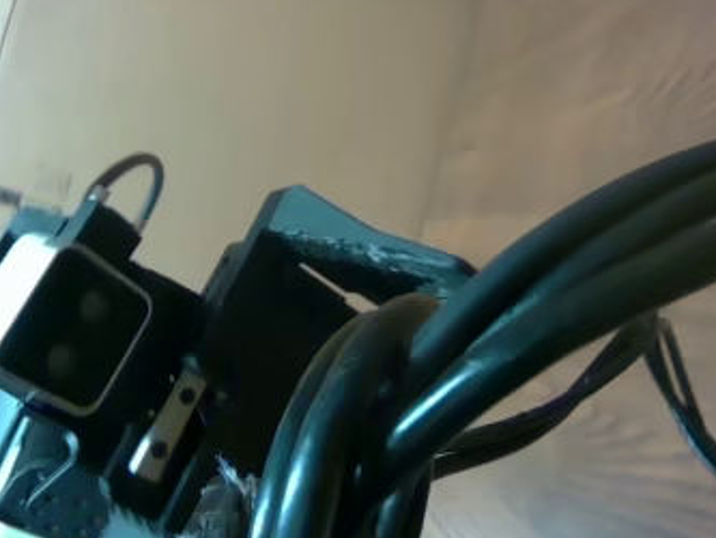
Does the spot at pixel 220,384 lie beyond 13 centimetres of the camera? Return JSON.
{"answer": true}

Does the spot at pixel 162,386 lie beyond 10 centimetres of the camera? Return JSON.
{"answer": true}

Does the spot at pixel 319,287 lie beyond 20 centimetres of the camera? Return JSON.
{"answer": true}

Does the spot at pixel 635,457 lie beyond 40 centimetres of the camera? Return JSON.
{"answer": true}

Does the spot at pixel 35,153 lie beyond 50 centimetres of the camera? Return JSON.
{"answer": true}

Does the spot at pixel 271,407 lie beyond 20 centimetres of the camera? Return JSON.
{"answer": true}

